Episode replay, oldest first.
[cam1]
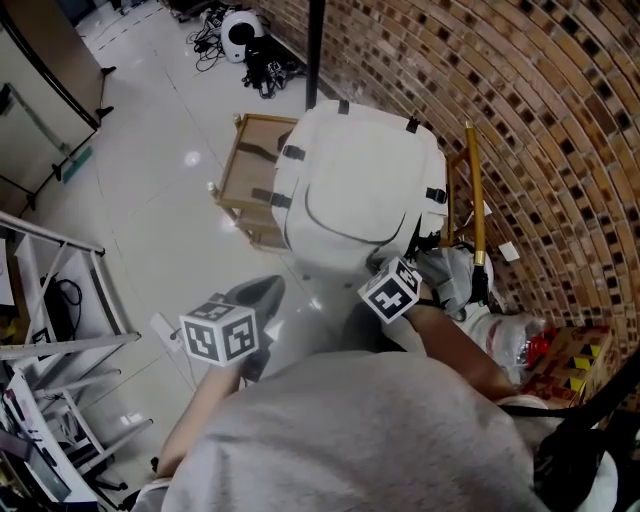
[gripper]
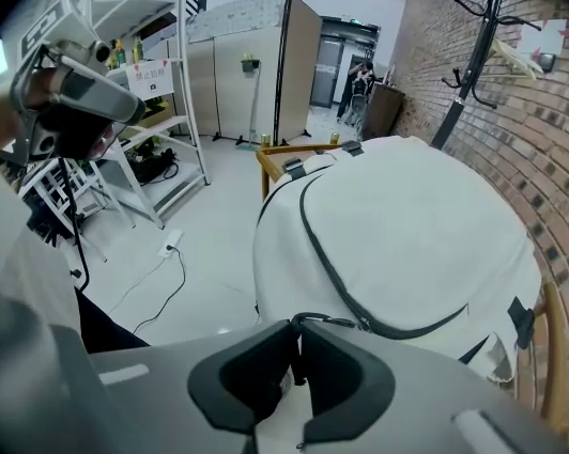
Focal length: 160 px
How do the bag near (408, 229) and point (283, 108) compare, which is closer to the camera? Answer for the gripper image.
It's the bag near (408, 229).
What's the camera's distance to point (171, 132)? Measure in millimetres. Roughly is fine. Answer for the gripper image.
I'd estimate 2443 mm.
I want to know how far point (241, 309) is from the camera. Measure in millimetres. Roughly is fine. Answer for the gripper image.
Depth: 738 mm.
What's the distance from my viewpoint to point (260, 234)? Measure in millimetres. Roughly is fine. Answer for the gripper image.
About 280 mm.
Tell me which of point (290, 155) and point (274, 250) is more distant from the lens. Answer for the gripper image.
The more distant is point (290, 155).
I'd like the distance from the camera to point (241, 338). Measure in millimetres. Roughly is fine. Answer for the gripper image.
73 mm from the camera.
